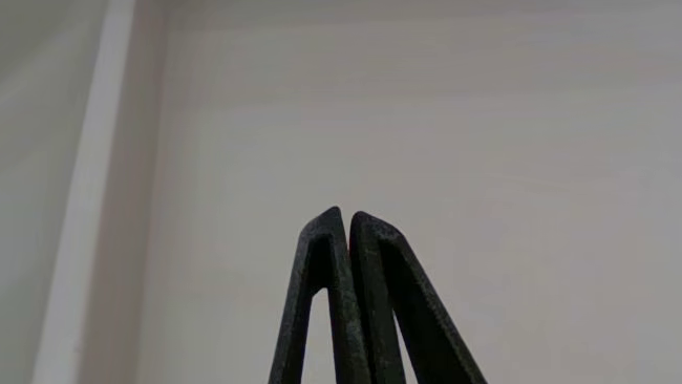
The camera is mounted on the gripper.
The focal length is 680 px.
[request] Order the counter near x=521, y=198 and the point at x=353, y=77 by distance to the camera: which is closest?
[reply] the counter near x=521, y=198
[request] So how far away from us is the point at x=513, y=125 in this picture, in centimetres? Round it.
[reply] 38 centimetres
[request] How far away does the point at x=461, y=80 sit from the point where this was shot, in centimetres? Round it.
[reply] 40 centimetres
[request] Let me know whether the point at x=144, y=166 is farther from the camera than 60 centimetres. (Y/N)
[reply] N
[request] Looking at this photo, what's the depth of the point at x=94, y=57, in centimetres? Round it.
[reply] 34 centimetres
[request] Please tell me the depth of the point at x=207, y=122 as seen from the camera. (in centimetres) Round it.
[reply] 38 centimetres
